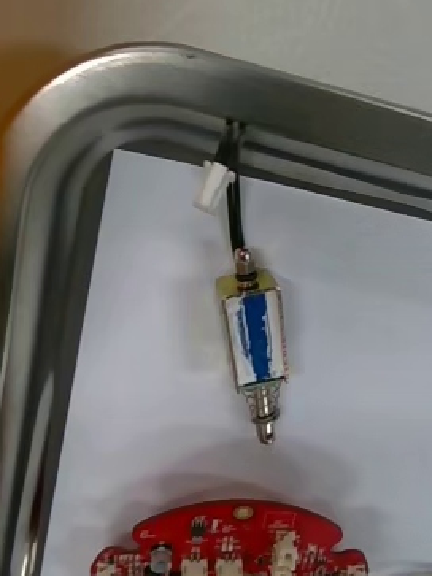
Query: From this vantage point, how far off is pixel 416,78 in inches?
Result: 6.4 inches.
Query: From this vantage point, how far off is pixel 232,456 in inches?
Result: 7.6 inches.
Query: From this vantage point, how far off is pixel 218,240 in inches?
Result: 6.7 inches.
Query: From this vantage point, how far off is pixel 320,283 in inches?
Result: 7.0 inches.
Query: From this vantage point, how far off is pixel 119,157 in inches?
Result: 6.3 inches.
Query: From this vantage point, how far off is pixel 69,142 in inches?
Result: 5.5 inches.
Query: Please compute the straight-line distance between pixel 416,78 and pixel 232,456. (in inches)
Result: 4.7 inches.
